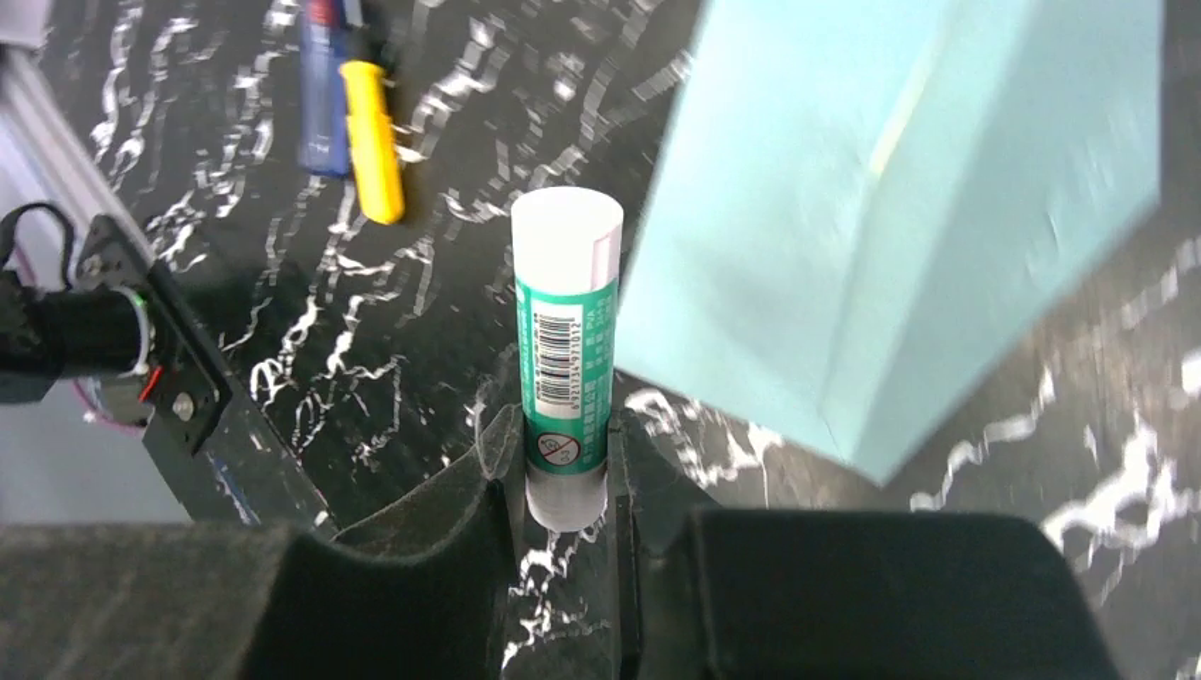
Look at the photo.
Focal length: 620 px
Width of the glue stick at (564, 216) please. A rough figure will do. around 2 cm
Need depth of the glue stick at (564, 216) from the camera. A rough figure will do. around 11 cm
